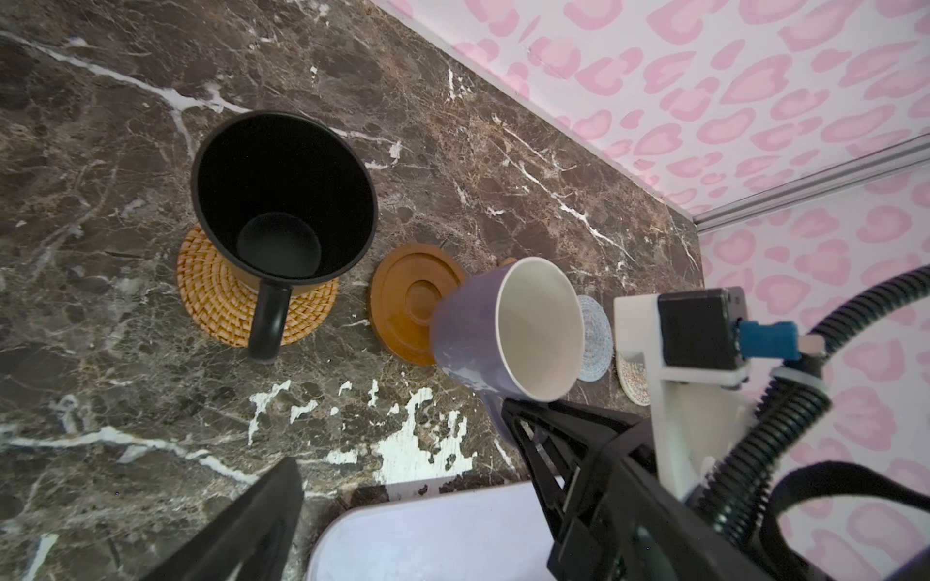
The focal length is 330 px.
Work out how much the end effector should move sideways and vertically to point at the black mug. A rough figure will do. Spell it out.
left: one hundred twenty-one millimetres, up: thirty-five millimetres
how much further does the gripper need to advance to be level with the brown round coaster at (418,275)
A rough figure will do. Spell it out.
two hundred twenty-five millimetres
Work out how far the rattan coaster at (218,299) is from the camera's viewpoint. A rough figure will do. Spell it out.
two hundred thirty millimetres
What's the spacing between the jaw tips and the grey-blue coaster at (598,337)? A rough figure will do. Spell it out.
four hundred two millimetres
